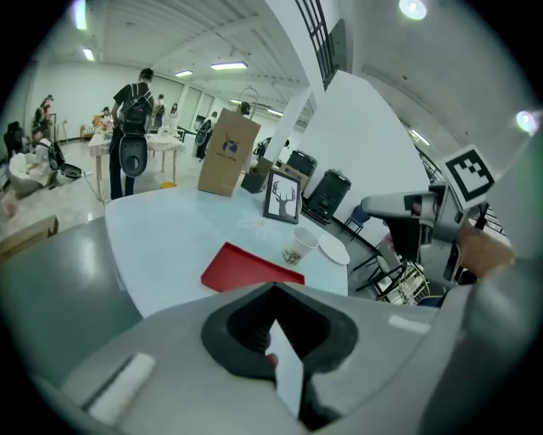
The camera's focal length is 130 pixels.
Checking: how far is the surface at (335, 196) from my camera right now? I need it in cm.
230.9 centimetres
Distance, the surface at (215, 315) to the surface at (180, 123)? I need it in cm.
663.5 centimetres
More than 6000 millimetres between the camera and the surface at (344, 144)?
no
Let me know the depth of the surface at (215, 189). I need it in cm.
42.2 centimetres
